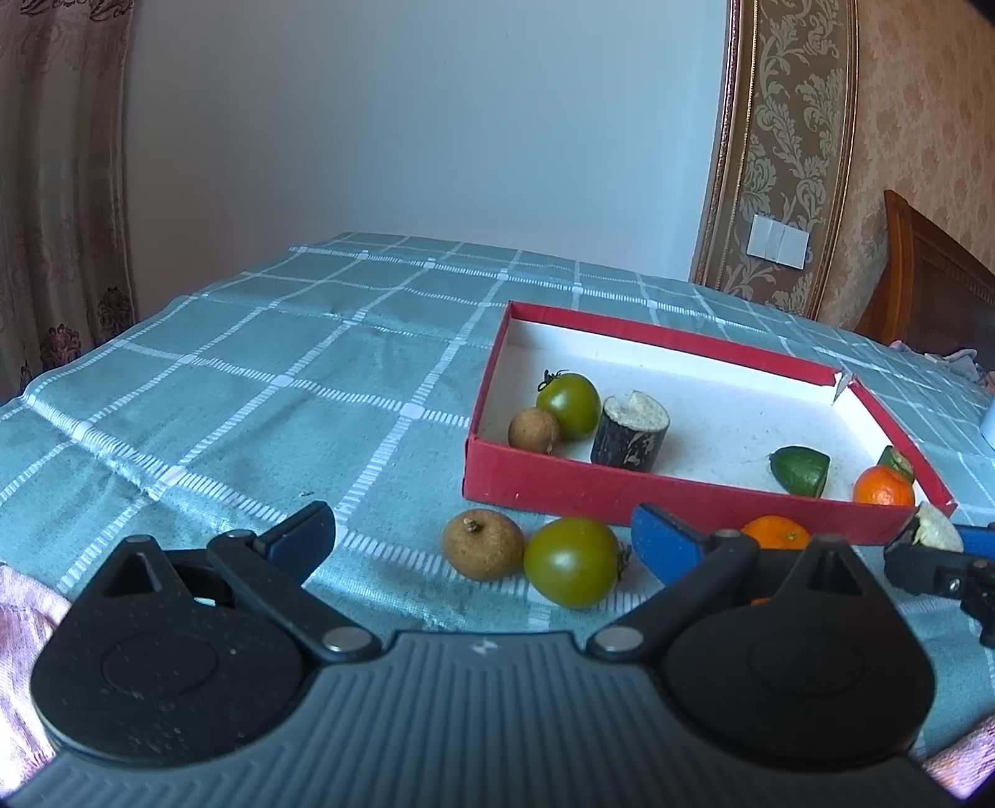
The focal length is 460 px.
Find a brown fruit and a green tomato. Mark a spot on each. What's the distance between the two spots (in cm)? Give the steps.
Brown fruit: at (482, 542), depth ≈ 15.6 cm
Green tomato: at (571, 557), depth ≈ 14.7 cm
Offset across the image ≈ 3.0 cm
Depth offset = 15.6 − 14.7 = 0.9 cm
Distance = √(offset across the image² + depth offset²) = √(3.0² + 0.9²) = 3.1 cm
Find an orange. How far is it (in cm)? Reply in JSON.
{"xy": [775, 531], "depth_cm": 15.3}
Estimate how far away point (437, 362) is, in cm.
32.3
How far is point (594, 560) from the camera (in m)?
0.146
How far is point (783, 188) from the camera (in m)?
0.756
